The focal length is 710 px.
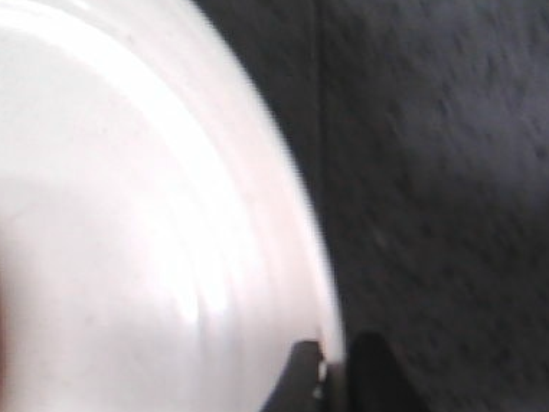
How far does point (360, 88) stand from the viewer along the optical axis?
0.180m

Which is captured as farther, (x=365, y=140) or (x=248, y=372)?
(x=365, y=140)

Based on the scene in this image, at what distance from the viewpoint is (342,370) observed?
10.5 cm

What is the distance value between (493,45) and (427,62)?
17 mm

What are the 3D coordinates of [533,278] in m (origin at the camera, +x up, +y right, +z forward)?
(-0.018, 0.063, 0.168)

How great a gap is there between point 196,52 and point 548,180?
0.289 ft

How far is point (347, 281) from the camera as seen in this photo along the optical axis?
0.181 metres

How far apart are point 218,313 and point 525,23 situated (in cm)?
10.1

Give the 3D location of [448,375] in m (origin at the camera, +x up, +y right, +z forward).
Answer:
(-0.042, 0.043, 0.174)

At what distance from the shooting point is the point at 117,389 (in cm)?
17.2

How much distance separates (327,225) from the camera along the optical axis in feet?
0.597

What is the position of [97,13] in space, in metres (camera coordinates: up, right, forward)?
(0.043, -0.039, 0.162)

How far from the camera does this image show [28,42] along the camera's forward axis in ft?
0.558

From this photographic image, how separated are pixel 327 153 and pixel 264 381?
0.197 ft

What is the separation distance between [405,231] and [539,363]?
0.148ft

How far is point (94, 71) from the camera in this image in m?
0.166

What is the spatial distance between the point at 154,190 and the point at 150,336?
3.4 cm

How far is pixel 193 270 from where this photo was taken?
16.4 centimetres

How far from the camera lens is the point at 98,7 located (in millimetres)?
161
